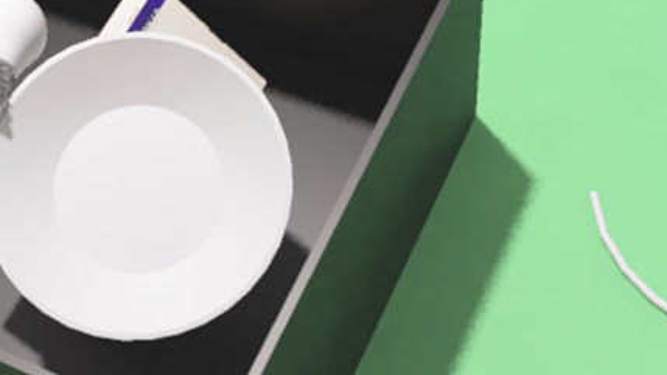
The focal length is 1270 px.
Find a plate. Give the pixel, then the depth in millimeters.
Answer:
(136, 185), 671 millimeters

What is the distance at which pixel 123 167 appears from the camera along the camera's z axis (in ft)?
2.206

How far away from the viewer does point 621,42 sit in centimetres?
80.6

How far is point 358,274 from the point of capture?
0.630 meters

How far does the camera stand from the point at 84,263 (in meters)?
0.660

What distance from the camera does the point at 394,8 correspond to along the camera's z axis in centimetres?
72.1

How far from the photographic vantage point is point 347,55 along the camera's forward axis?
0.782 metres
